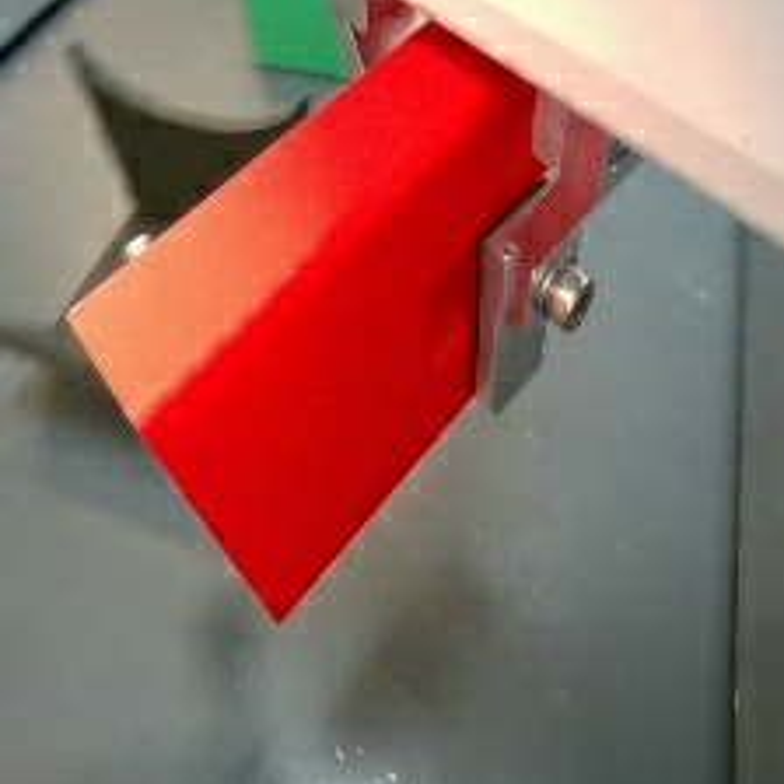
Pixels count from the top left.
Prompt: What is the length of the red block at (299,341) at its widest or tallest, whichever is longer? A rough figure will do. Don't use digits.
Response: Nine centimetres

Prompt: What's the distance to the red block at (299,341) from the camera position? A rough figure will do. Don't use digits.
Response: Ten centimetres

